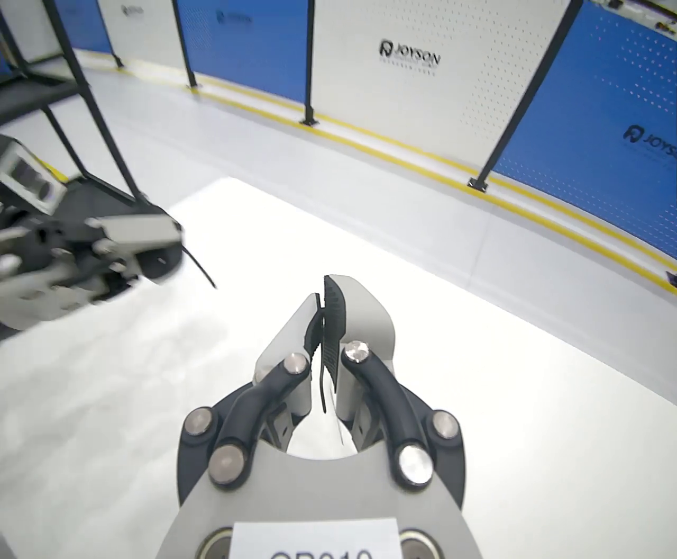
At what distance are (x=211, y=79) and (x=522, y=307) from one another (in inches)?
113.62

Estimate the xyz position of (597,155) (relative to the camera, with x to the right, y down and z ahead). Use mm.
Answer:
(1577, -757, 1344)

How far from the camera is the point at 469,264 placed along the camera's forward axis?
133.9 cm

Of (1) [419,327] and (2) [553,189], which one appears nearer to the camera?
(1) [419,327]

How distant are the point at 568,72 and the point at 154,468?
85.74 inches

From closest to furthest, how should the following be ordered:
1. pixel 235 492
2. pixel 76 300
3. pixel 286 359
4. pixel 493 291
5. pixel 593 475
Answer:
1. pixel 235 492
2. pixel 286 359
3. pixel 76 300
4. pixel 593 475
5. pixel 493 291

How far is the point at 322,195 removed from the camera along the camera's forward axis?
1547 mm

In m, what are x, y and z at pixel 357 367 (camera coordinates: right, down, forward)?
(0.009, 0.027, 0.082)

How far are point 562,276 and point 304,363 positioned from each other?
182.6 centimetres

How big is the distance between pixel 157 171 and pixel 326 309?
1926 millimetres

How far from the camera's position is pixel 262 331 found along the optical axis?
1.180ft

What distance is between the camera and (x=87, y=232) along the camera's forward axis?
158 millimetres

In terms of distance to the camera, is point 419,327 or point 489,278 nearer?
point 419,327

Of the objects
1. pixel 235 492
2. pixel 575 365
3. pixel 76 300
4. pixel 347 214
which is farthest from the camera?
pixel 347 214

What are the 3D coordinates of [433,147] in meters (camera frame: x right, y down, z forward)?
(0.739, -0.956, 1.755)

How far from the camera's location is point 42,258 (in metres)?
0.14

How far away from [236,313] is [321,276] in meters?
0.14

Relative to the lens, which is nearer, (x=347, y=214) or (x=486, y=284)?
(x=486, y=284)

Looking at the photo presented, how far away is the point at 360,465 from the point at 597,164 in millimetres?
2199

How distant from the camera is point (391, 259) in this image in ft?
1.49

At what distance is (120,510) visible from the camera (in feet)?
0.77

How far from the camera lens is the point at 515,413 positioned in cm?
32.2

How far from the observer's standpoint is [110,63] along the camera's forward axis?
96.34 inches
